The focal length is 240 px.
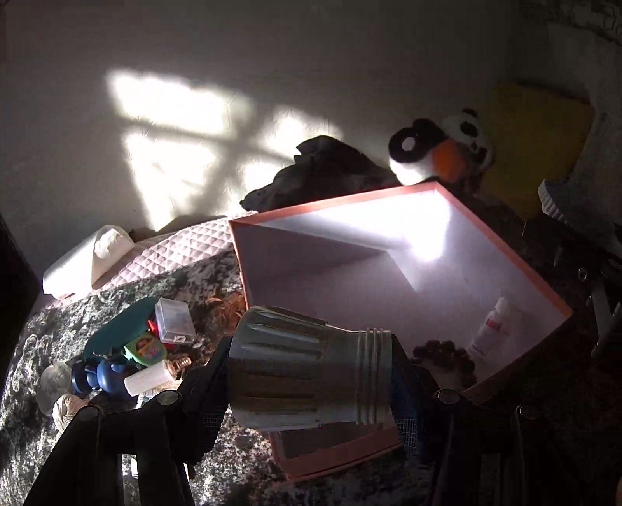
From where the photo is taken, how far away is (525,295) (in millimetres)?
273

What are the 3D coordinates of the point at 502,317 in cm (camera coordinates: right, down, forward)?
(23.3, 6.9, 27.8)

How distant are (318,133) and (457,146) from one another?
329mm

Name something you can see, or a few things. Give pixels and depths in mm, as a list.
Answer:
- pink box (350, 202): 381 mm
- small bottle (492, 331): 281 mm
- white ribbed bulb (307, 376): 85 mm
- loose clutter (156, 343): 338 mm

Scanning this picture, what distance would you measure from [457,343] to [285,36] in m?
0.66

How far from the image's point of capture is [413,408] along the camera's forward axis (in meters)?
0.07

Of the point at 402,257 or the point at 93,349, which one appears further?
the point at 402,257

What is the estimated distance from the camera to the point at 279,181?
637 millimetres

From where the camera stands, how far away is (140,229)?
25.34 inches

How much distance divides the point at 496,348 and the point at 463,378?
0.179ft

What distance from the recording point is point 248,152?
0.62 metres

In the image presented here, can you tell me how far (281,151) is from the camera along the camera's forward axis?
63.8cm

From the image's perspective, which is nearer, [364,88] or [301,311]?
[301,311]

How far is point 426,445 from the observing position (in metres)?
0.06

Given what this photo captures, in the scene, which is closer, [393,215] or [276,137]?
[393,215]

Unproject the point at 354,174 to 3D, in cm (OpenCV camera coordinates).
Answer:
(10.1, -19.7, 61.7)

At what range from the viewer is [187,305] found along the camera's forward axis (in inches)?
15.51
